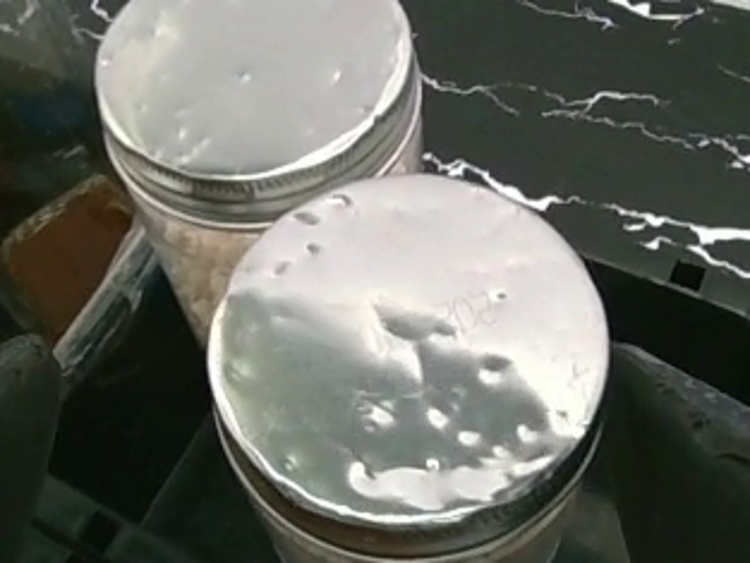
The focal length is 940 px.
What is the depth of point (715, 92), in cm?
34.4
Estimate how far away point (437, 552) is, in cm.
12.1
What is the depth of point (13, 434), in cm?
12.9
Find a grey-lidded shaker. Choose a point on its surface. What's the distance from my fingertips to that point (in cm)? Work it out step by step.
Where the fingertips would meet: pixel (326, 370), depth ~ 14.9 cm
Grey-lidded shaker: pixel (257, 77), depth ~ 15.7 cm
Ahead = object depth - fingertip depth = 15.7 - 14.9 = 0.8 cm
Right of the fingertips ~ -1.2 cm
Down from the fingertips ~ -4.8 cm
Straight-line distance = sqrt(ahead**2 + right**2 + down**2) = sqrt(0.8**2 + (-1.2)**2 + (-4.8)**2) = 5.0 cm
